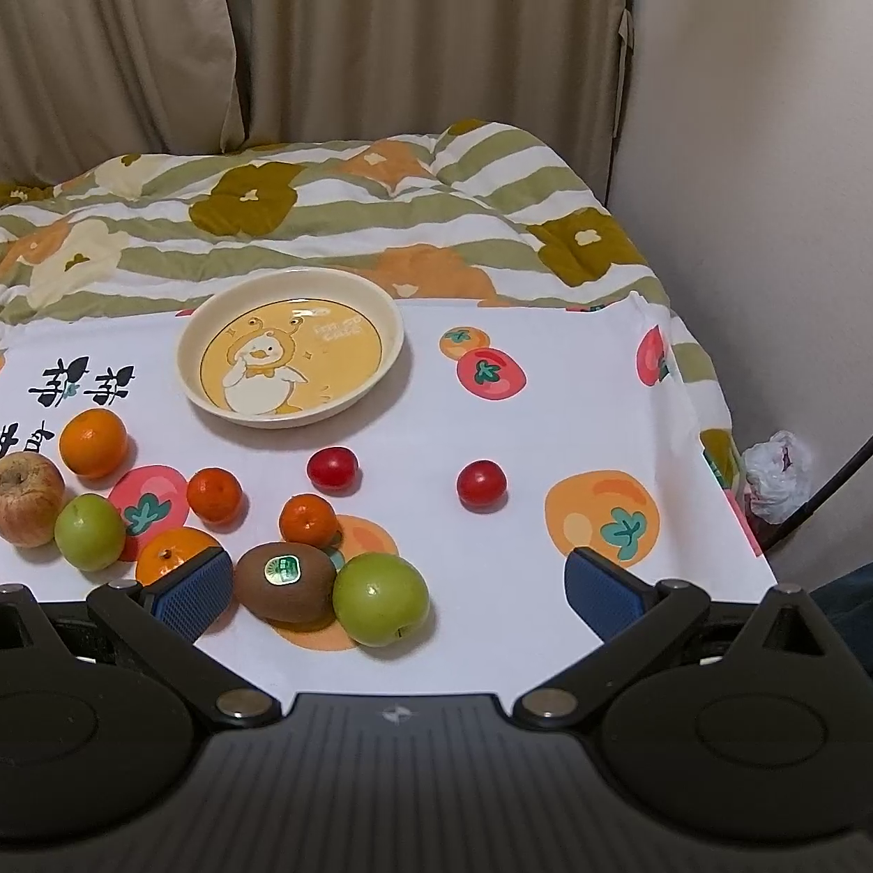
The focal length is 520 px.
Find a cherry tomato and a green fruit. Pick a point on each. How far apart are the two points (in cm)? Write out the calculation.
Cherry tomato: at (482, 482), depth ≈ 34.3 cm
Green fruit: at (381, 599), depth ≈ 27.0 cm
Difference across the image ≈ 8.6 cm
Depth difference = 34.3 - 27.0 = 7.3 cm
Distance = √(difference across the image² + depth difference²) = √(8.6² + 7.3²) = 11.3 cm
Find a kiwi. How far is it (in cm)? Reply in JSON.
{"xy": [284, 580], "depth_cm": 28.3}
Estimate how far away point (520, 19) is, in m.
1.012
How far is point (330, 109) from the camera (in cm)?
122.2
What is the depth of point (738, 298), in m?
0.828
